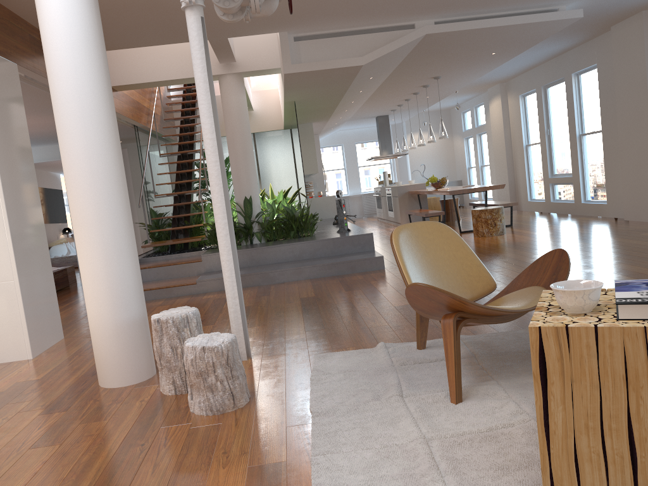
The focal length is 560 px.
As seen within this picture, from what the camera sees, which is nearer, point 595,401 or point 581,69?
point 595,401

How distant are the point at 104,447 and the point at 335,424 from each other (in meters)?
1.00

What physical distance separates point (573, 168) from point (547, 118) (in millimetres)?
1312

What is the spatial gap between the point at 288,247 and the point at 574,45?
574cm

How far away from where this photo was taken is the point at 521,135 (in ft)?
37.2

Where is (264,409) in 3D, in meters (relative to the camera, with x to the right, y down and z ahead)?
(-0.28, 0.78, 2.62)

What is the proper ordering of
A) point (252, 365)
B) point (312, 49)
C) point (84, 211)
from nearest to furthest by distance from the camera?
1. point (84, 211)
2. point (252, 365)
3. point (312, 49)

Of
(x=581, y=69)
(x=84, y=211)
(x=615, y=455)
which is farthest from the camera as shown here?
(x=581, y=69)

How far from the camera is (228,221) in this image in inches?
136

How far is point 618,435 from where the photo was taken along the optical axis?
5.12 ft

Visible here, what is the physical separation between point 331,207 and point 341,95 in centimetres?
339

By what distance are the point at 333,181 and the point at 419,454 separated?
1452 centimetres

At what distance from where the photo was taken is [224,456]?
2186 millimetres

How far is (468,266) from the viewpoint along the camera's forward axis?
304 cm

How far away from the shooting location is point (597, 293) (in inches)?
65.7

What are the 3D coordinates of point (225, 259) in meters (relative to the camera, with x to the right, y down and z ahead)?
(-0.59, 0.10, 3.37)

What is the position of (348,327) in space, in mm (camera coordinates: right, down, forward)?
(170, 591, 3927)

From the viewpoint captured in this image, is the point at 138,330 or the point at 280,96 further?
the point at 280,96

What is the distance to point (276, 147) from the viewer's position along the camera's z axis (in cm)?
1160

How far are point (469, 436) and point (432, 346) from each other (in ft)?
3.89

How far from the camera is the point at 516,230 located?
8481 millimetres

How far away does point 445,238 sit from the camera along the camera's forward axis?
3098mm

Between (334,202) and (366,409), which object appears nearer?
(366,409)
